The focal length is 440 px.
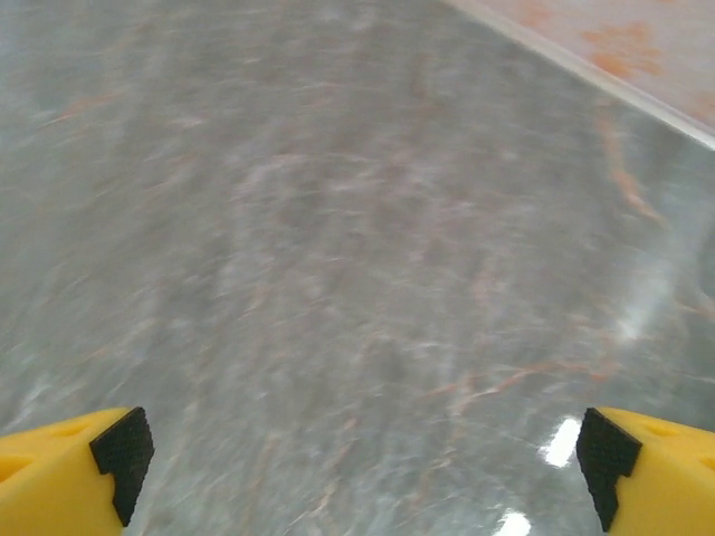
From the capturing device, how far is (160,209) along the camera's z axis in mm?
269

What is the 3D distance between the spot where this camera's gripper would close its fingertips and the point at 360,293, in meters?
0.162

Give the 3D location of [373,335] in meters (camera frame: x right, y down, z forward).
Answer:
(0.007, 0.040, 0.248)

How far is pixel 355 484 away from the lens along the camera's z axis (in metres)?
0.232

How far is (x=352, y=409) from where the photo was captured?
0.789 feet

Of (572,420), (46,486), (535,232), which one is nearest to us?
(46,486)

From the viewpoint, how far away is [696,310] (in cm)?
24.5

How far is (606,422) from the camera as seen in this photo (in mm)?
83

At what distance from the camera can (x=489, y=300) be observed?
0.821 ft

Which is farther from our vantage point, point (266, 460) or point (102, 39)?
point (102, 39)

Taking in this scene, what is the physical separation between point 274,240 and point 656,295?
22.4 centimetres

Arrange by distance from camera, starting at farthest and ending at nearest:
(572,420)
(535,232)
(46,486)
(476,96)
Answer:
(476,96) → (535,232) → (572,420) → (46,486)

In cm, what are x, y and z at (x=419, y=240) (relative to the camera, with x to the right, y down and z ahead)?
(3.4, -1.4, 26.0)

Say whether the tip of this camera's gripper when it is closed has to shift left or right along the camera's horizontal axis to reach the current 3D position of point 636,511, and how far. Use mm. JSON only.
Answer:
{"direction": "right", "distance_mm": 47}

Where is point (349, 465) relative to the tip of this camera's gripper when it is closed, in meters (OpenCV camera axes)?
(-0.007, 0.073, 0.141)

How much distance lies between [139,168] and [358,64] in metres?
0.157

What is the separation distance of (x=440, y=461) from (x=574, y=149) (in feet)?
0.662

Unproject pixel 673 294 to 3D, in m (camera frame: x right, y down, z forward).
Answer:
(0.178, 0.017, 0.247)

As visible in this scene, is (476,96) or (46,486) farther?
(476,96)

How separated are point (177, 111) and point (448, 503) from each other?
0.939ft

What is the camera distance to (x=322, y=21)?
295mm

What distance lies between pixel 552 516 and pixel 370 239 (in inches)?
6.99

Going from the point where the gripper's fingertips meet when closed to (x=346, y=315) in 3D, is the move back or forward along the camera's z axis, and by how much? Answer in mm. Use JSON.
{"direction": "forward", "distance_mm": 158}

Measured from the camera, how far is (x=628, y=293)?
0.815 feet

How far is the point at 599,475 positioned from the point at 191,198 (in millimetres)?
253

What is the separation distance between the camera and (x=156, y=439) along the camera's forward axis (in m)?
0.240

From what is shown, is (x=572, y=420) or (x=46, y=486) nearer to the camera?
(x=46, y=486)
